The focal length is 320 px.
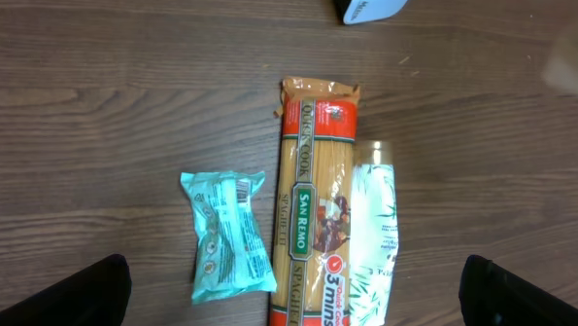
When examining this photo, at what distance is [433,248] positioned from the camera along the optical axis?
0.40 m

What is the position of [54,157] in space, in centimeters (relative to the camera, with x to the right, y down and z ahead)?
(-23.1, -0.6, 30.9)

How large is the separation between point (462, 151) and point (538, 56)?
22.7 cm

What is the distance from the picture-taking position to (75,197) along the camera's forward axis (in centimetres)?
30.9

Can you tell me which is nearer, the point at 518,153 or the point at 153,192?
the point at 153,192

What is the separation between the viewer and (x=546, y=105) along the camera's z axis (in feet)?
1.59

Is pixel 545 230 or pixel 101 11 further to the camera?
pixel 545 230

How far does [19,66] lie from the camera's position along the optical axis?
31.1 cm

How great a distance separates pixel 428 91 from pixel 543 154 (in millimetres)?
214

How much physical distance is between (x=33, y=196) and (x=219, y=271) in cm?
19.2

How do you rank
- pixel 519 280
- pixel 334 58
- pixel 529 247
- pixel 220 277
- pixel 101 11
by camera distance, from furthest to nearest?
1. pixel 529 247
2. pixel 334 58
3. pixel 101 11
4. pixel 220 277
5. pixel 519 280

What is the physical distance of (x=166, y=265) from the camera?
322mm

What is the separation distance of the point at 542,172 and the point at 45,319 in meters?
0.59

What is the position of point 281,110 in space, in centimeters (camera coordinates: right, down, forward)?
(-0.9, -6.2, 37.1)

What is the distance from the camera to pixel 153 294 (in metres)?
0.32

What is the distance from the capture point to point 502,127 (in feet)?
1.50

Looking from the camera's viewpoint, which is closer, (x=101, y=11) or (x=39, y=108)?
(x=39, y=108)

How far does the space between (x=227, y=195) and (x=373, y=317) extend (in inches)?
8.28

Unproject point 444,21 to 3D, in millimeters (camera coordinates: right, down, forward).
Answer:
(227, -206, 455)

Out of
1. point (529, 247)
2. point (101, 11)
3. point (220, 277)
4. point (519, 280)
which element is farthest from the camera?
point (529, 247)

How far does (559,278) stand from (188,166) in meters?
0.53

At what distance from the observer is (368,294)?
0.34 m

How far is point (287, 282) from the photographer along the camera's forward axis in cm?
32.1
